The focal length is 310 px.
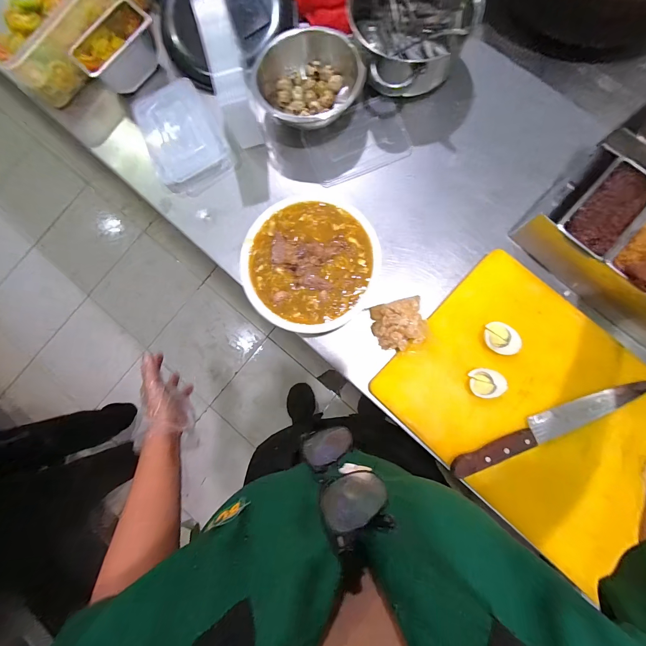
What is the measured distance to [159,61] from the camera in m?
0.58

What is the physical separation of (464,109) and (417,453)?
594mm

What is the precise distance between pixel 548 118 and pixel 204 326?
140.4 centimetres

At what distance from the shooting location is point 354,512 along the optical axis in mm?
176

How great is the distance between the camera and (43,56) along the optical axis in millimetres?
542

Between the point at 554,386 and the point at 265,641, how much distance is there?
48.4 centimetres

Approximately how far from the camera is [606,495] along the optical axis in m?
0.42

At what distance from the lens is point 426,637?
133 mm

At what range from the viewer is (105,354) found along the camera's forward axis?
162.7cm

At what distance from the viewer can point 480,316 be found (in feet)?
1.52

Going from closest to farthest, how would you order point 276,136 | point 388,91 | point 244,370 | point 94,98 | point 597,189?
point 597,189 → point 388,91 → point 276,136 → point 94,98 → point 244,370

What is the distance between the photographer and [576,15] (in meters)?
0.54

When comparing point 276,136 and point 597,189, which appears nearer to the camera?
point 597,189

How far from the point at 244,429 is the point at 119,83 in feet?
4.12

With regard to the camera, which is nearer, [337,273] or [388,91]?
[337,273]

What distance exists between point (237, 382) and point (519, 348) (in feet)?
4.05

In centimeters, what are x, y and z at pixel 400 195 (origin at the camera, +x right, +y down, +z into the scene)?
(13.5, -22.2, 53.5)

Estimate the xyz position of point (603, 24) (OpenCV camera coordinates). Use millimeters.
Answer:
(477, -509, 526)

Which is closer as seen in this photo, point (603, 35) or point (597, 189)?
point (597, 189)

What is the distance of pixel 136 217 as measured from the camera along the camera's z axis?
171.2cm

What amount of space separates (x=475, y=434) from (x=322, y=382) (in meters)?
0.98

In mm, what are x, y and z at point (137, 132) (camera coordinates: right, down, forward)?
(-340, -348, 565)

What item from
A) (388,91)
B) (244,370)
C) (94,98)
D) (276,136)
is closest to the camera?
(388,91)
